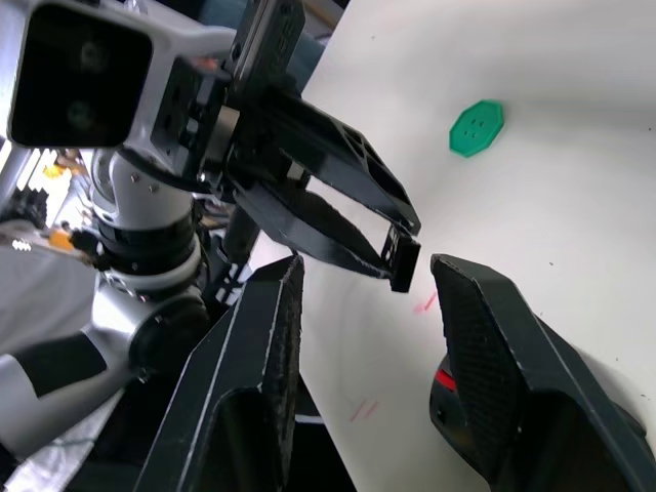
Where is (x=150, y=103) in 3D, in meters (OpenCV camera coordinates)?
(-0.061, -0.048, 0.139)

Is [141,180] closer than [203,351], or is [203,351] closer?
[203,351]

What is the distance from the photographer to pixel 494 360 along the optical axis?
0.065m

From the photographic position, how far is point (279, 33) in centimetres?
13.3

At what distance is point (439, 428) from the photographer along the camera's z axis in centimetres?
20.7

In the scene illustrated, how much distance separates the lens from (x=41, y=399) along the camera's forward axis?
26.3cm

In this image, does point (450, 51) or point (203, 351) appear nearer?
point (203, 351)

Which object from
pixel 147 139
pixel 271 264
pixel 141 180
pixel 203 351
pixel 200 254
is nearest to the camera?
pixel 203 351

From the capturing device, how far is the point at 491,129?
27.7 centimetres

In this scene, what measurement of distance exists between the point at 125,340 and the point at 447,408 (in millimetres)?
227

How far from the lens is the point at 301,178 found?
0.500ft

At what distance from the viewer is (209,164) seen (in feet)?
0.460

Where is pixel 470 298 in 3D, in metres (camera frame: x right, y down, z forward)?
(0.028, 0.011, 0.074)

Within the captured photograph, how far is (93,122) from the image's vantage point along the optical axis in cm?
12.7

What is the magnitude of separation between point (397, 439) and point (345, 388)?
66 mm

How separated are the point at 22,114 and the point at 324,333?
28.5 centimetres

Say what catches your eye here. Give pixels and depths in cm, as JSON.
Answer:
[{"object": "black cap", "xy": [403, 257], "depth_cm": 10.4}]

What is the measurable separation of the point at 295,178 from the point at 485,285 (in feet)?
0.305
